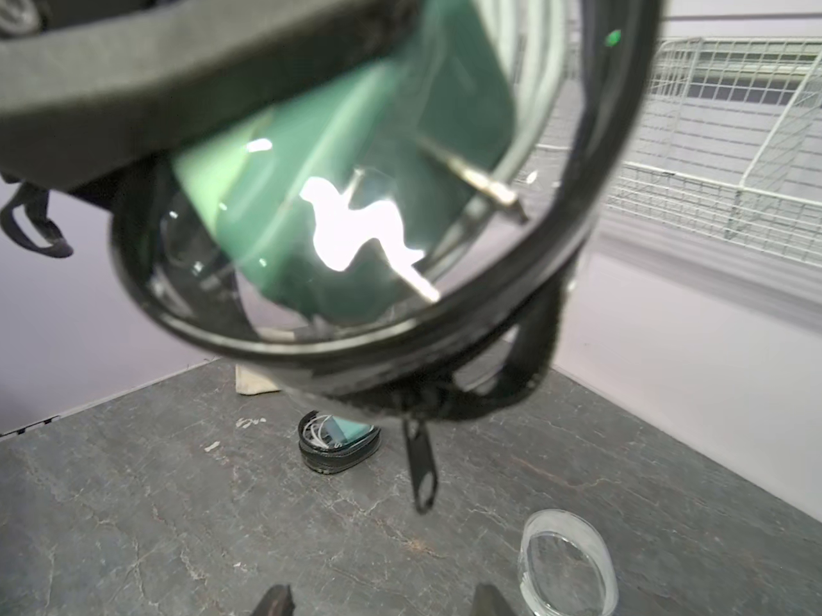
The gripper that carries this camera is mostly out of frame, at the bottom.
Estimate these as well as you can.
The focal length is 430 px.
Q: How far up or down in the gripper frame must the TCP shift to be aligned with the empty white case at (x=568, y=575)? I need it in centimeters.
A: 26.0 cm down
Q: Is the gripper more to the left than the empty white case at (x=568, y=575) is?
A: yes
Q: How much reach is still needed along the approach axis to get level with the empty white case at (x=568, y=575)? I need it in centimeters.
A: approximately 22.4 cm
